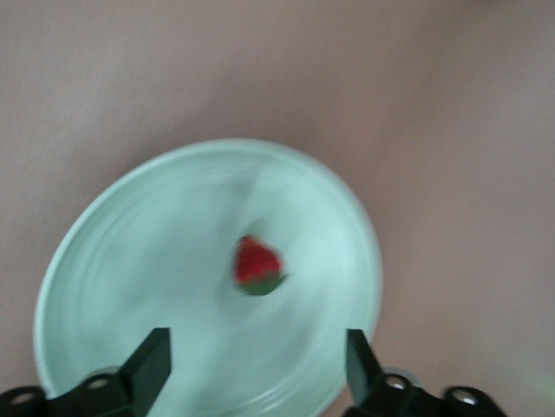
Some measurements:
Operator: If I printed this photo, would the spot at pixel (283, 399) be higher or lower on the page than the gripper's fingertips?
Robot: lower
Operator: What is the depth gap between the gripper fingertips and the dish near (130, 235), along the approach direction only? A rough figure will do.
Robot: 1in
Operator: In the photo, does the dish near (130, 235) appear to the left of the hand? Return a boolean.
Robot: true
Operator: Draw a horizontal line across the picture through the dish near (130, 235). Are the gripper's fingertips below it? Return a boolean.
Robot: true
